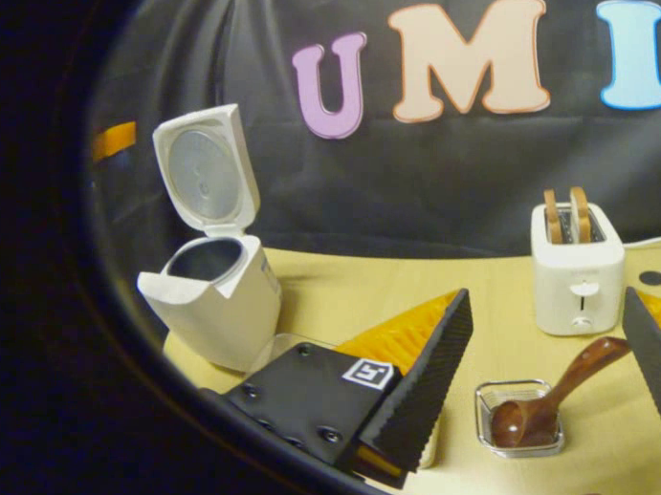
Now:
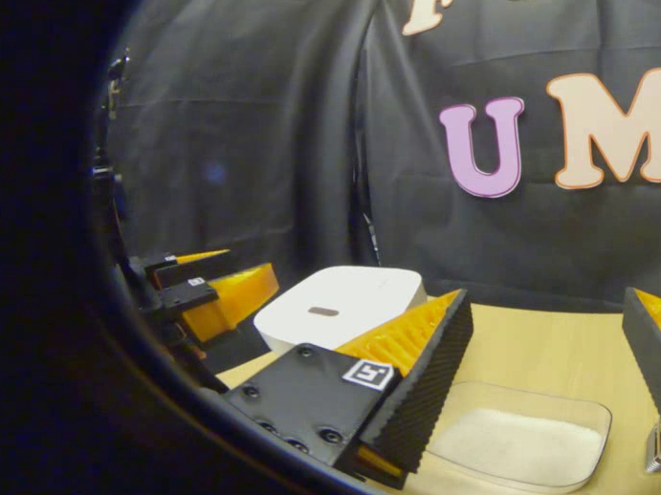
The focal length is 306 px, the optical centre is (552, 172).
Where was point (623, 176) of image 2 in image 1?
[464, 107]
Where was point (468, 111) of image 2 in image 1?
[317, 51]
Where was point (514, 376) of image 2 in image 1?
[356, 327]
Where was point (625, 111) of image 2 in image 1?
[467, 39]
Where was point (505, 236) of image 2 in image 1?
[352, 181]
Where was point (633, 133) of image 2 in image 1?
[475, 62]
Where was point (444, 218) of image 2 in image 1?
[297, 165]
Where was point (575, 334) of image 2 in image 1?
[418, 280]
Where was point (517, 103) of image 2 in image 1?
[361, 38]
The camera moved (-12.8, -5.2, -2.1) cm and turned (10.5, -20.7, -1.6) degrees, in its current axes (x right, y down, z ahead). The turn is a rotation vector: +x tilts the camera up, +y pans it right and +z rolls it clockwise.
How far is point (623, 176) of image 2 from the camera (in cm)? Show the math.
In image 1: (464, 107)
Lens distortion: too large to triangulate
Depth ≈ 76.7 cm
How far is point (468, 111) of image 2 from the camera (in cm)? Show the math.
In image 1: (317, 51)
Lens distortion: too large to triangulate
Depth ≈ 85.7 cm
